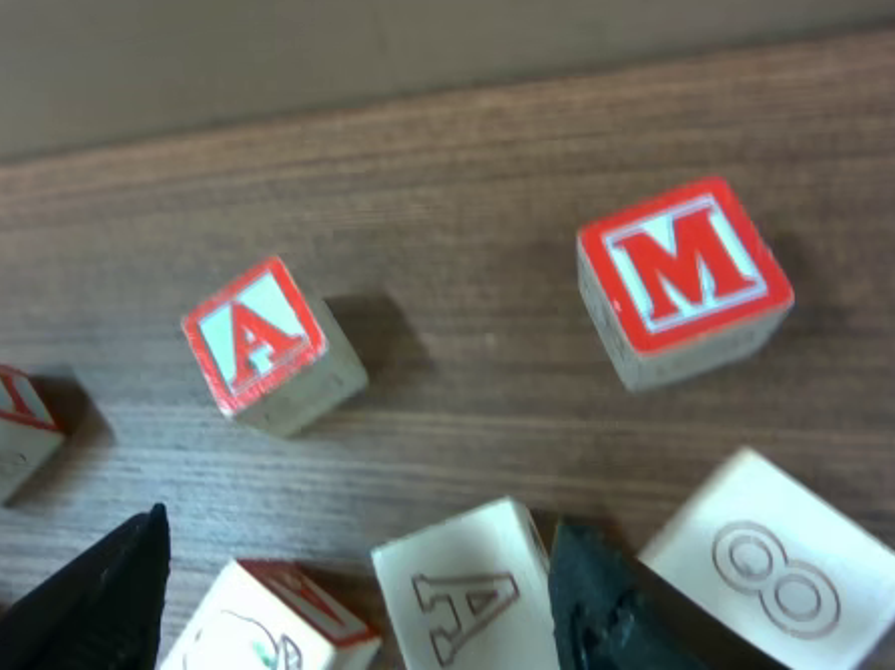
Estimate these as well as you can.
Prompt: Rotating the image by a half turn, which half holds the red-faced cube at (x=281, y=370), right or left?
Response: right

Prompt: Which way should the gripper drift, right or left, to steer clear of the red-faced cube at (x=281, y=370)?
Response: right

